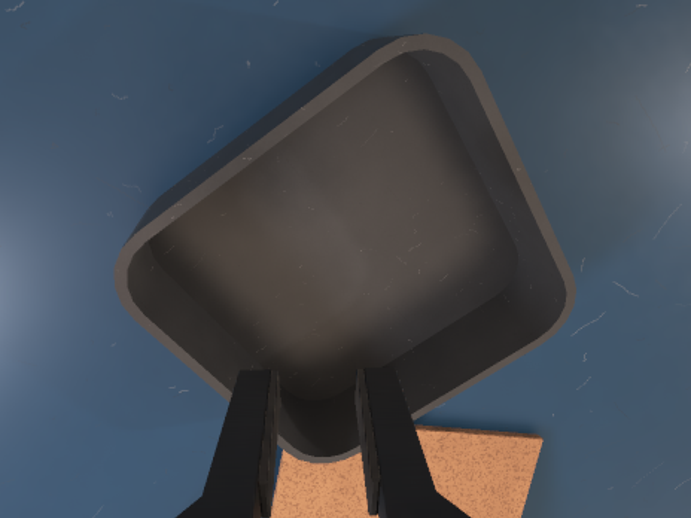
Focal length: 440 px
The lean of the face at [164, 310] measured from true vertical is 0 degrees.
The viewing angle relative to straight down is 28 degrees.
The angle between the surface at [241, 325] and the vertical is 90 degrees.
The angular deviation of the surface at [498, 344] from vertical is 0 degrees.
